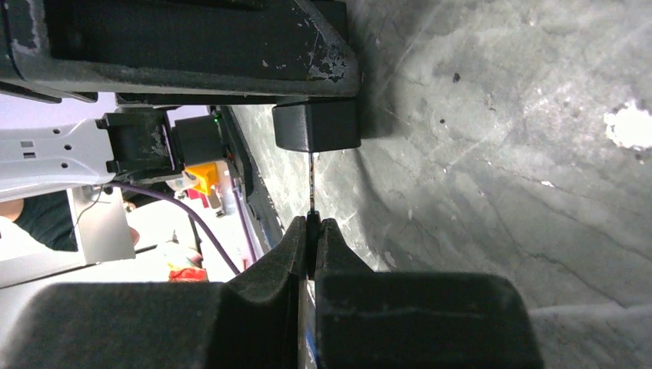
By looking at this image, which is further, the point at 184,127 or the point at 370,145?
the point at 184,127

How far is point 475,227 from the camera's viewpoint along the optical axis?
8.9 centimetres

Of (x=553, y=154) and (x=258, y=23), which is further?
(x=258, y=23)

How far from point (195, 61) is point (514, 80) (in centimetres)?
7.7

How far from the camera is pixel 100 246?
0.901 m

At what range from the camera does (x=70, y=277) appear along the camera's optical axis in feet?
9.851

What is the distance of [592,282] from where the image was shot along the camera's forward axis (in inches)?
2.53

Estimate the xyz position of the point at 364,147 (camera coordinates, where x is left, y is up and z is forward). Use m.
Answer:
(-0.013, 0.014, 0.135)

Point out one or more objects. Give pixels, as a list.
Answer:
- key [311, 184]

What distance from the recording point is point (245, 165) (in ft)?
1.245

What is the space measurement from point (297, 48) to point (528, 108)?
6.5 centimetres

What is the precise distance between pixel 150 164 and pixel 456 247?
0.373m

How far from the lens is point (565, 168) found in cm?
6.4

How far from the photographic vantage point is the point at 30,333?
0.099 ft

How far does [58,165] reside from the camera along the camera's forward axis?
0.323 metres

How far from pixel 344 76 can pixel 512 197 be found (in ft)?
0.207

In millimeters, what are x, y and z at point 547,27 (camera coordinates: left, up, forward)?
(-40, 29, 61)

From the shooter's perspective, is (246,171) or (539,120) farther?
(246,171)
